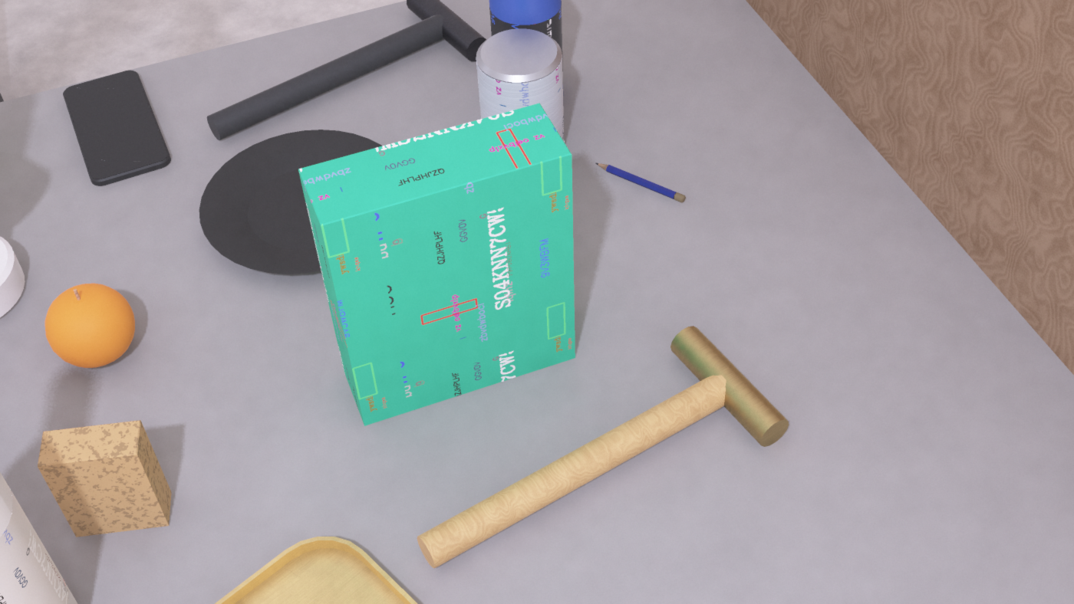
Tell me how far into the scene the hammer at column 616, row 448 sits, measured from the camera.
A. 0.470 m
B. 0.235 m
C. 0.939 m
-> C. 0.939 m
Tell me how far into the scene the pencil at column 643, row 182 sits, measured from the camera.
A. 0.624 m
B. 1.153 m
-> B. 1.153 m
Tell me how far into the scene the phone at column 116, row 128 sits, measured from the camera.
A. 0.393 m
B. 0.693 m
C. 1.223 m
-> C. 1.223 m
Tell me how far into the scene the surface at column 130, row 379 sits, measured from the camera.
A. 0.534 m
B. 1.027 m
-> B. 1.027 m
